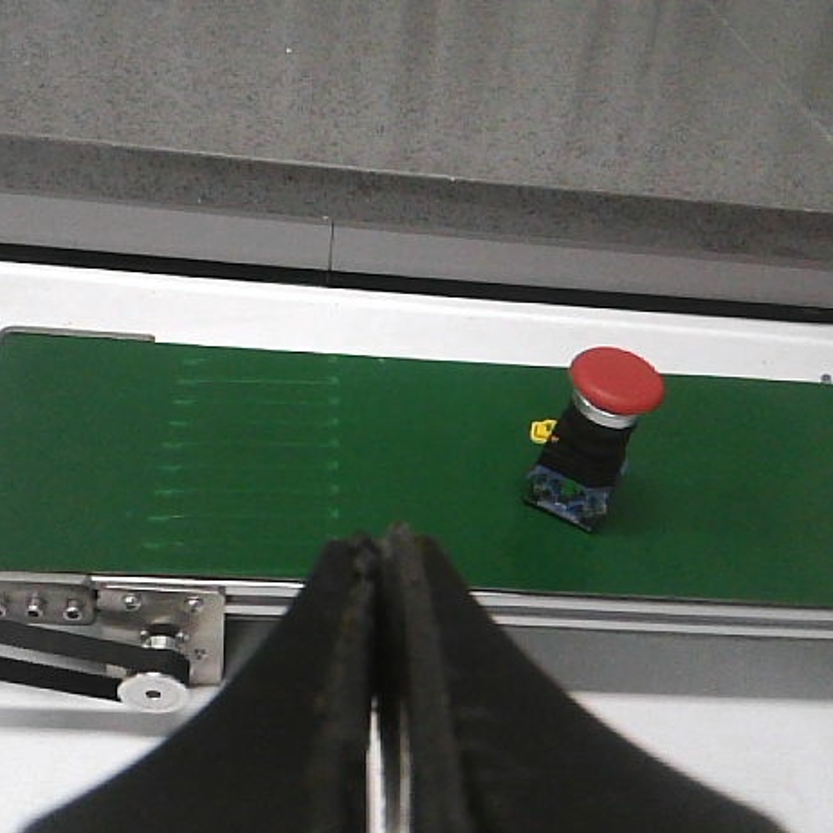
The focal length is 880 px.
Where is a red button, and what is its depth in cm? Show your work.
Position in the image: (613, 379)
Edges: (573, 366), (662, 396)
Span in the image = sqrt((662 - 573)^2 + (396 - 366)^2) = 94 px
True span ≈ 3.7 cm
Distance from the camera = focal length * true span / span in the image = 880 * 3.7 / 94 = 34.6 cm
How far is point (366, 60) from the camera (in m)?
0.721
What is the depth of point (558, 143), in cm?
63.5
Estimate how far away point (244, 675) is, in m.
0.082
